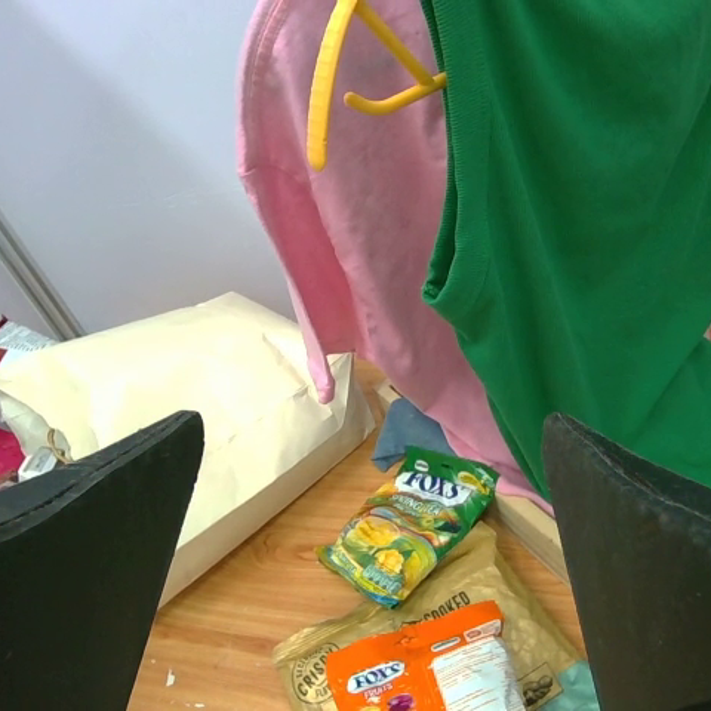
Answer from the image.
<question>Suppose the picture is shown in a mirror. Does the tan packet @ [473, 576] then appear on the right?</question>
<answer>No</answer>
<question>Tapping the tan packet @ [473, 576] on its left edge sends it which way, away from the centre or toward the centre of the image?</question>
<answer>Away from the centre</answer>
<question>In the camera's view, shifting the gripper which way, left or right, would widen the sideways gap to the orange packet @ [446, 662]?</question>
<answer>Left</answer>
